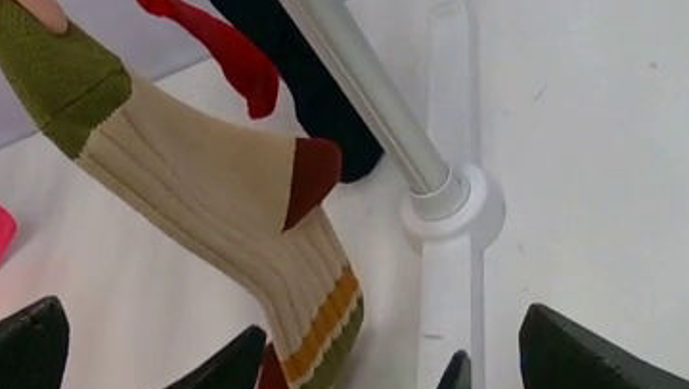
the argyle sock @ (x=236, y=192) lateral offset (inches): 1.0 to the left
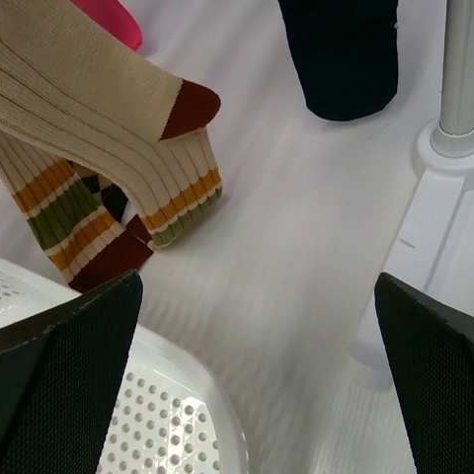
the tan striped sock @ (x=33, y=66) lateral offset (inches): 3.9 to the left
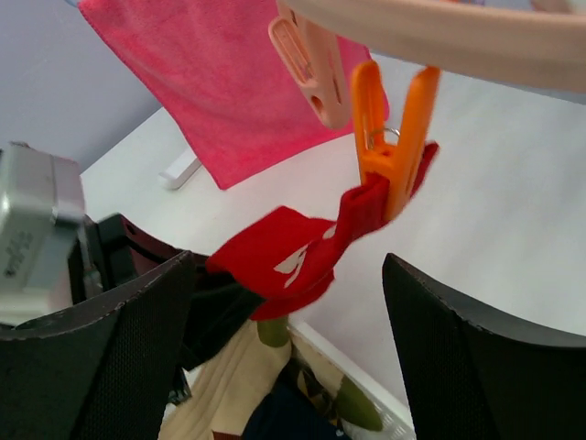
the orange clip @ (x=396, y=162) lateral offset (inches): 1.4 to the right
